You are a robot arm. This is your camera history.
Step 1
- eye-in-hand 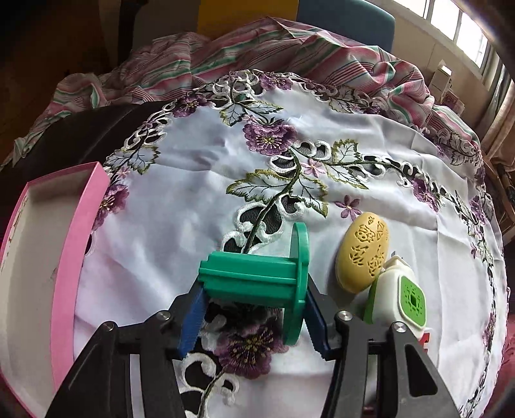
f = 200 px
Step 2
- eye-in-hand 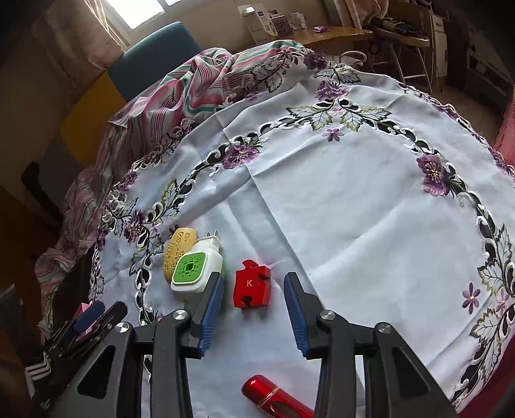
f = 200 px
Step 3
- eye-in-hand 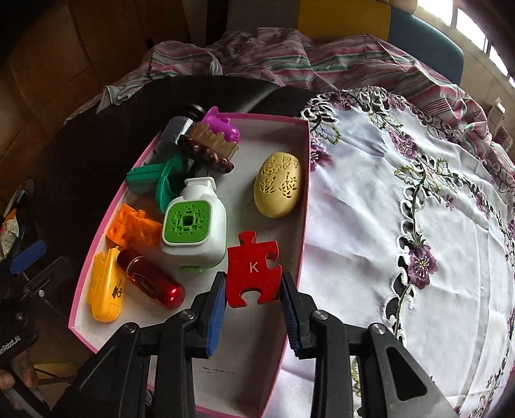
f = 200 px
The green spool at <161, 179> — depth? 0.167 m
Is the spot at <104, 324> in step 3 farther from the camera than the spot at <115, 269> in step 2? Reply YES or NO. NO
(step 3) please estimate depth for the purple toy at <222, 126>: 0.209 m
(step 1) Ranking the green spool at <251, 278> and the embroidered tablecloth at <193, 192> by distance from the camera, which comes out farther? the embroidered tablecloth
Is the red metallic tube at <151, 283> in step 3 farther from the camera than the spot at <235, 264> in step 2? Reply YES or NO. NO
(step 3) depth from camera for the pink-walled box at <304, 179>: 0.179 m
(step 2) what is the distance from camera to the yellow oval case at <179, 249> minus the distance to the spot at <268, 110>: -0.084 m
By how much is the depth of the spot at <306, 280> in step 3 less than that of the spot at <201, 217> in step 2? 0.105 m
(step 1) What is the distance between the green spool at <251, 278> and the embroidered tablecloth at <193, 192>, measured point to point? 0.108 m
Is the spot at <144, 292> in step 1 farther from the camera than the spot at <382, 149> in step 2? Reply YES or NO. NO
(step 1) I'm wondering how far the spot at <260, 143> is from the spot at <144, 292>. 0.189 m
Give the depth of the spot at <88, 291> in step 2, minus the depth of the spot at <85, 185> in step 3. 0.075 m
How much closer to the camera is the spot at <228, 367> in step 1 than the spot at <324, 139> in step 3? 0.133 m
